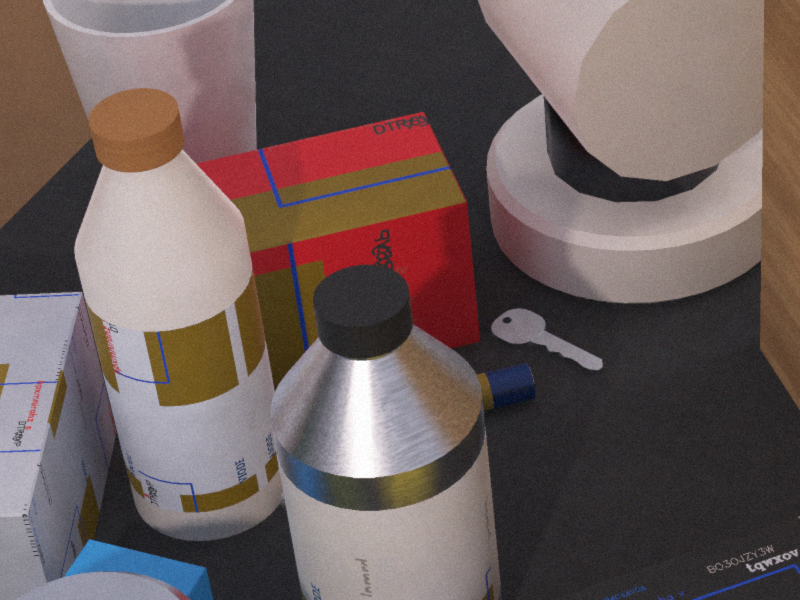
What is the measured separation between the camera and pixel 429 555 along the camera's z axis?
0.709 meters

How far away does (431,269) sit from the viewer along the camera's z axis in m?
0.855

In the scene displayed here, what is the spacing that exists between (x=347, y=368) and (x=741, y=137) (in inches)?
9.84

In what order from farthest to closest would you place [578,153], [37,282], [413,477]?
[37,282], [578,153], [413,477]

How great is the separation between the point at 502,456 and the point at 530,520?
0.036 metres

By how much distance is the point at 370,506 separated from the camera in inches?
27.21

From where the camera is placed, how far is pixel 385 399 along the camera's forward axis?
0.681 meters

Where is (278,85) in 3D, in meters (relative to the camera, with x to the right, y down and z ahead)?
(-0.058, -0.102, 1.041)

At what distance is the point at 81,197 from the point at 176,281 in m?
0.262

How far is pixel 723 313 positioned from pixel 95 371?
25.2 centimetres

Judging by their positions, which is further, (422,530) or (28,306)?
(28,306)

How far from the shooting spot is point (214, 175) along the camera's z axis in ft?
2.843

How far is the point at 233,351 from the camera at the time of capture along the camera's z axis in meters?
0.766

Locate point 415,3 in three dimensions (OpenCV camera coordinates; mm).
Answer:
(8, -146, 1085)

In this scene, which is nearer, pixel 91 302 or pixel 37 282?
pixel 91 302

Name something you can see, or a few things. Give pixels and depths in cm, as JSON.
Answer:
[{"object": "key", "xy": [534, 334], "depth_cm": 88.0}]

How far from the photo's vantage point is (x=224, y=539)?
0.813 m

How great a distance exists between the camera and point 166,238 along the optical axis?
734 mm
